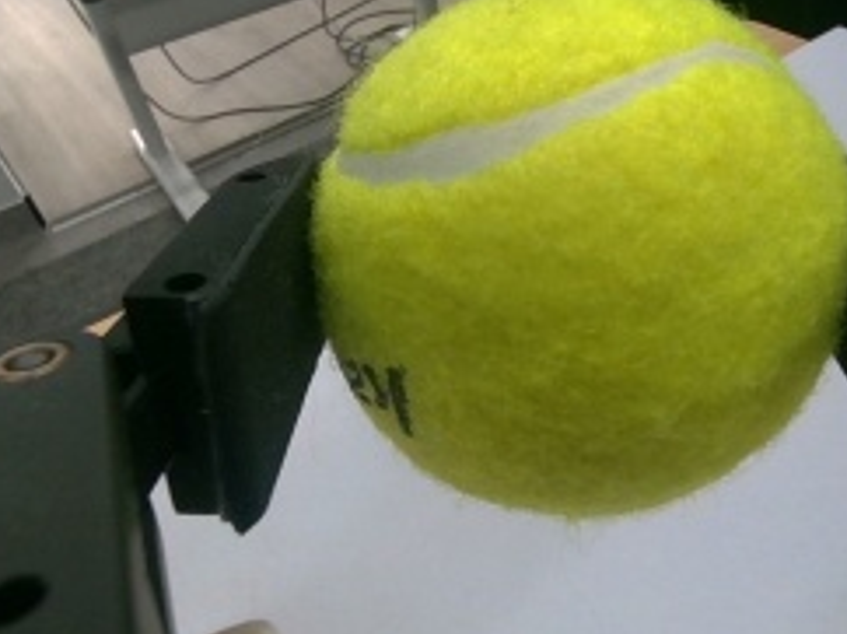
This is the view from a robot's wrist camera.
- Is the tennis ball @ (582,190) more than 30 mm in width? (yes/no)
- yes
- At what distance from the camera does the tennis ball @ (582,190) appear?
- roughly 7.9 cm
